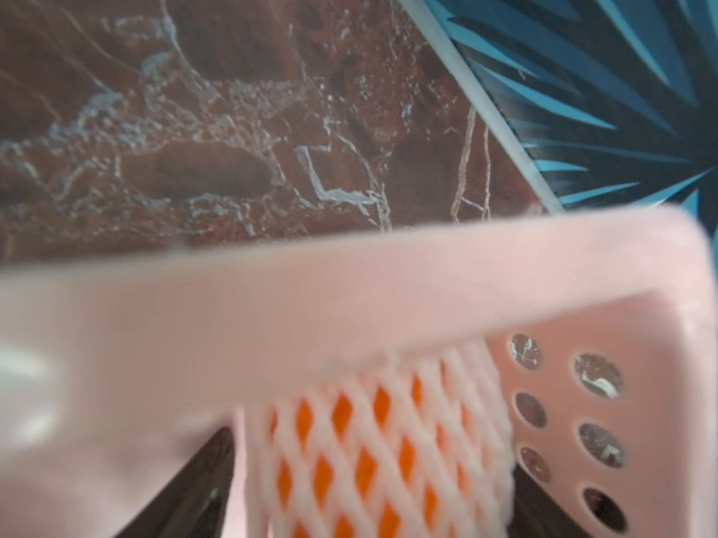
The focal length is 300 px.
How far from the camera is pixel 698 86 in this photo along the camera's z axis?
0.368 ft

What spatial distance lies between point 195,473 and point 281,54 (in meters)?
0.12

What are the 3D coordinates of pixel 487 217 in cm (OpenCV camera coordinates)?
(5.9, -2.2, 14.2)

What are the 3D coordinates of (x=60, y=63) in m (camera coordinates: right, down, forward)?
(-0.078, -0.050, 0.076)

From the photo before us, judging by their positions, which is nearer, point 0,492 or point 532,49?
point 0,492

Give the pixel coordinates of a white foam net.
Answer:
(378, 447)

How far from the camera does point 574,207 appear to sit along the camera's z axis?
18.6 centimetres

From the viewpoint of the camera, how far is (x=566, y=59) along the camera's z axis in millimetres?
128

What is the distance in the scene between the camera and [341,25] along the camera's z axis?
10.9 centimetres

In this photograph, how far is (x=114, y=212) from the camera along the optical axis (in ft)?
0.27

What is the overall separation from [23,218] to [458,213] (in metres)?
0.14

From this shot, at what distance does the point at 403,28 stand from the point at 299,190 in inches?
2.99

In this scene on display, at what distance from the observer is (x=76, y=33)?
7.7cm

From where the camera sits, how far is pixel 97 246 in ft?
0.27

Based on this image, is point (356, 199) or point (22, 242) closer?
point (22, 242)

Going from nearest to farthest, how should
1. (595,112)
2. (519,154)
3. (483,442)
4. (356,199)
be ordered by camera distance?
(483,442)
(356,199)
(595,112)
(519,154)

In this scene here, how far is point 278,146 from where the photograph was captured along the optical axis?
10.1 centimetres

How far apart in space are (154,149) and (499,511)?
4.88 inches
